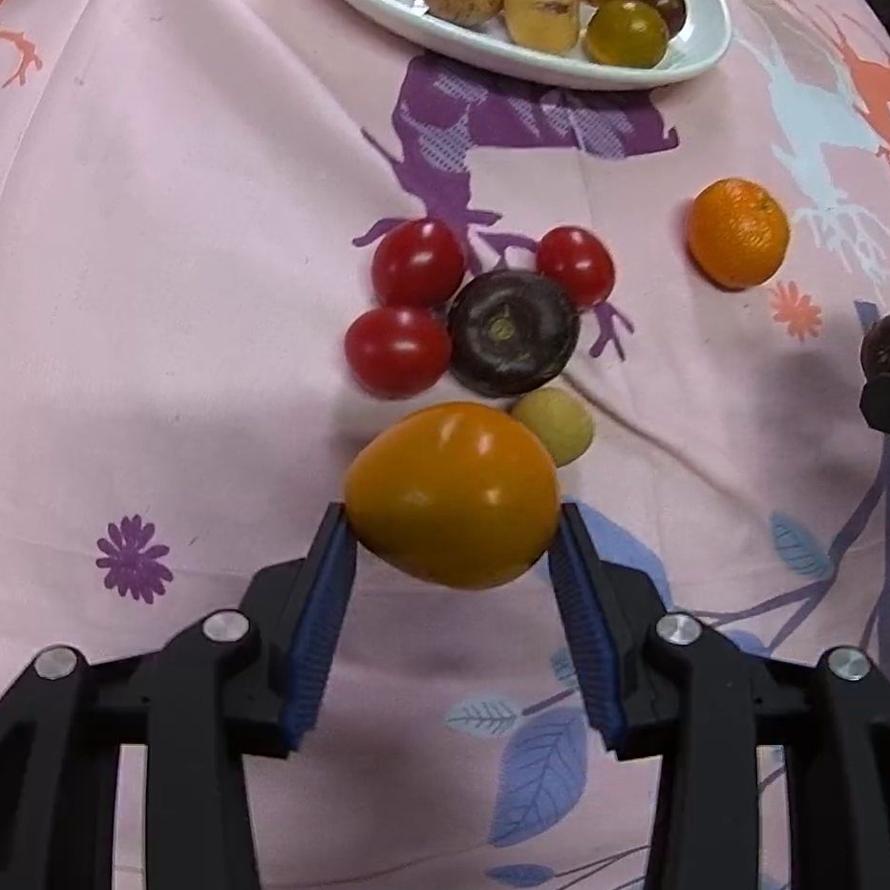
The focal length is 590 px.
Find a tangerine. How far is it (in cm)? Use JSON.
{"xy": [738, 228], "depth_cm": 21.1}
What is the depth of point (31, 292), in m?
0.171
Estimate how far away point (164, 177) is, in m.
0.198
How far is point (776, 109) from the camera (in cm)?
29.8
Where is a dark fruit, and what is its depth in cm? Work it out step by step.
Pixel: (516, 324)
Opposite edges: (450, 336), (578, 329)
Span in the image = sqrt((578 - 450)**2 + (336 - 329)**2) = 128 px
Real span ~ 4.1 cm
Distance from the camera = focal length * real span / span in the image = 590 * 4.1 / 128 = 18.9 cm
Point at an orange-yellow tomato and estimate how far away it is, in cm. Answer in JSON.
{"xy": [452, 496], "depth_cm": 10.3}
